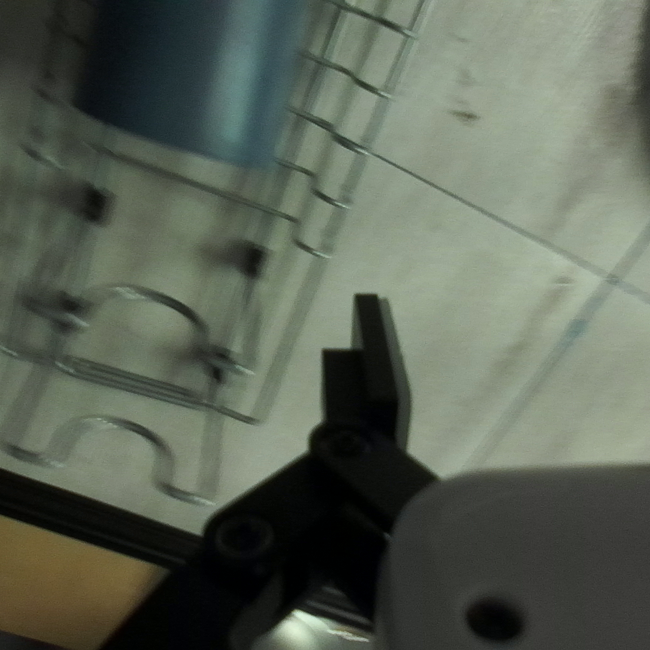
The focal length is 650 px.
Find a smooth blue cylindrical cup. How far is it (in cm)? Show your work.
Location: (190, 64)
Endpoints: (91, 46), (291, 86)
Apparent span = √((291 - 91)² + (86 - 46)²) = 204 px
True span ≈ 8.0 cm
Distance from the camera = focal length × true span / apparent span = 650 × 8.0 / 204 = 25.5 cm
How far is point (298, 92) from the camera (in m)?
0.33
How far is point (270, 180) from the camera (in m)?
0.35
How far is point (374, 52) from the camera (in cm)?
32.4
